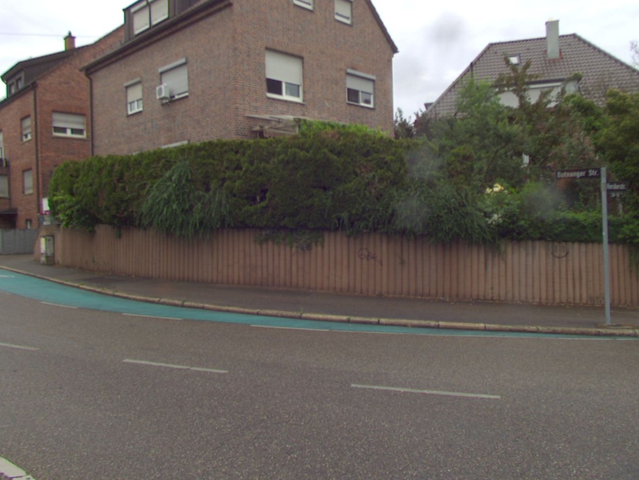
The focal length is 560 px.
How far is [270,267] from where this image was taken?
15.3m

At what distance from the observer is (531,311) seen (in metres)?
12.7

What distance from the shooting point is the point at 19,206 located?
31.7m

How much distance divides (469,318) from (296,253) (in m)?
5.45

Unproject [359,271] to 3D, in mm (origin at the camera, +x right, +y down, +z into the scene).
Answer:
(1054, 783, 14665)

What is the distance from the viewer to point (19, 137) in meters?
31.3

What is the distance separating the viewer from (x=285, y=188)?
47.8ft

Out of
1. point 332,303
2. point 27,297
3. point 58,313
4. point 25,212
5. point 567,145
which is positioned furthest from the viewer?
point 25,212

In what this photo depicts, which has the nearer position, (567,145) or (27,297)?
(27,297)

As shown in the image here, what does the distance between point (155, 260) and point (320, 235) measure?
5579 millimetres

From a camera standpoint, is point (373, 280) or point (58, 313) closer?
point (58, 313)

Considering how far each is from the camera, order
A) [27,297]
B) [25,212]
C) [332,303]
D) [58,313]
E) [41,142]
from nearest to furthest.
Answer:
[58,313] → [332,303] → [27,297] → [41,142] → [25,212]

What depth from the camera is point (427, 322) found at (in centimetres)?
1062

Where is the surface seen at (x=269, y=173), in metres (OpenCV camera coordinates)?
(-1.33, -1.71, 14.71)

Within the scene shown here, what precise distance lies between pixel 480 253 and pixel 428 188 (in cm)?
215

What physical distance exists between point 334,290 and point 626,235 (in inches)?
296

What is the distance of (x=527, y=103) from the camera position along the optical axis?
952 inches

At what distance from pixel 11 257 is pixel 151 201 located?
16344mm

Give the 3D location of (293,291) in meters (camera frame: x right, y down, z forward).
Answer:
(-0.71, 1.33, 14.92)

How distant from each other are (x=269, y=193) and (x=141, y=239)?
5.22 m

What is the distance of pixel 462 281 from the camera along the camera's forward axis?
1432 cm

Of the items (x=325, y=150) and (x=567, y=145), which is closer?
(x=325, y=150)

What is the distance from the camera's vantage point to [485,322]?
1069 cm
